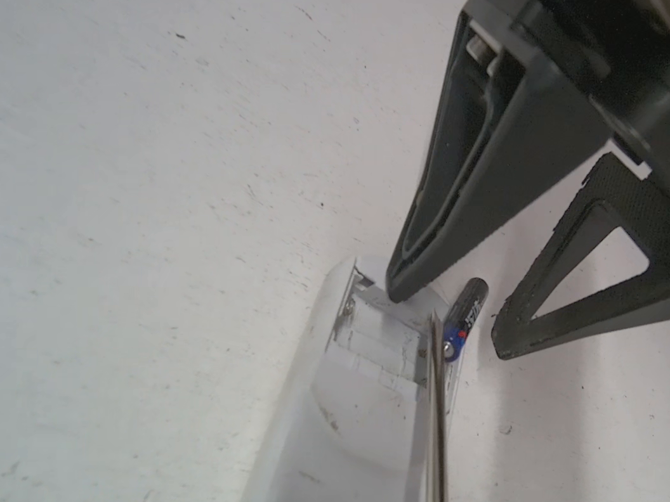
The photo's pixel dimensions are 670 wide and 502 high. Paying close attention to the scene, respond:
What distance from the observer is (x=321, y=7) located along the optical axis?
0.681 ft

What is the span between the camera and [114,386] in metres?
0.12

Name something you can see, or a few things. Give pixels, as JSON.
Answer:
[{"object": "screwdriver", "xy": [438, 428]}]

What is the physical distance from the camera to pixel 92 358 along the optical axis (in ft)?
0.39

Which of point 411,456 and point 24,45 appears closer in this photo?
point 411,456

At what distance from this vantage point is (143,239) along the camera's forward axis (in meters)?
0.14

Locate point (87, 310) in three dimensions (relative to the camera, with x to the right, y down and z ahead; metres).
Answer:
(-0.061, 0.015, 0.122)

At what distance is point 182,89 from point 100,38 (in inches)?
0.91

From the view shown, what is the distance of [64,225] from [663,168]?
14.3 centimetres

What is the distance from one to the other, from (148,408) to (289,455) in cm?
3.9

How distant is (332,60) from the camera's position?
0.20 metres

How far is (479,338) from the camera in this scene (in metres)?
0.18

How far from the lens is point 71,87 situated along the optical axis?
143 mm

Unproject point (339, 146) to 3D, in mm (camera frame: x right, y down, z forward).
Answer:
(5, -40, 184)

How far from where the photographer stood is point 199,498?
0.12 m

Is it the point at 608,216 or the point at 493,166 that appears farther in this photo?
the point at 608,216

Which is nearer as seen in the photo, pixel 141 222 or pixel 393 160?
pixel 141 222

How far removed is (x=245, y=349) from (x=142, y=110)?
0.248ft
